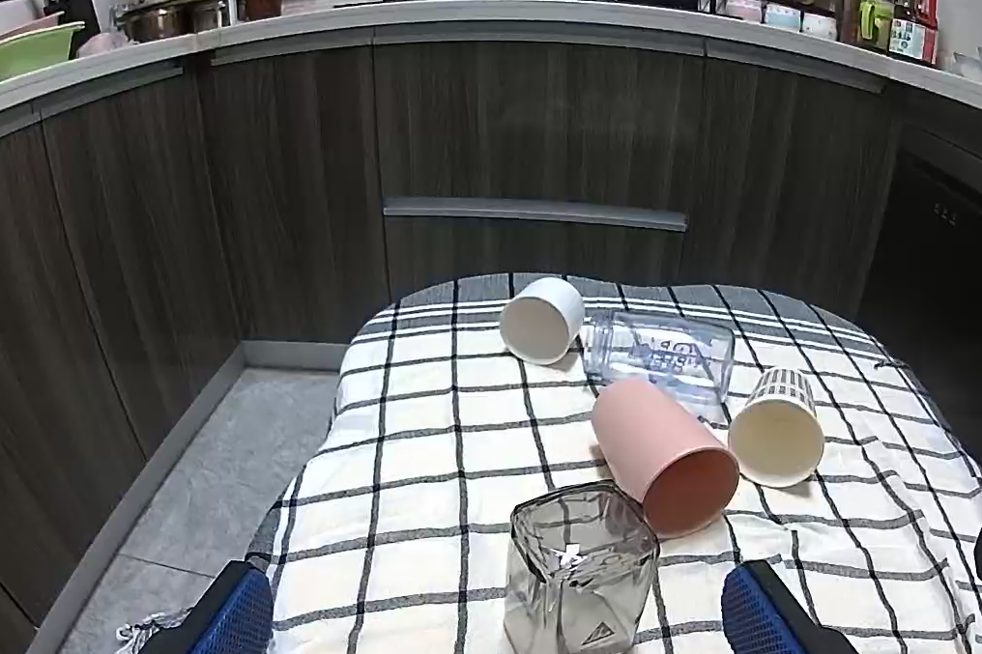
1. Would a camera move just long enough to touch the pink cup at [667, 461] be too short to touch the white cup at [538, 326]?
yes
2. In top-left-origin pixel coordinates, is the y of the pink cup at [667, 461] minus the y of the white cup at [538, 326] positive or negative?
positive
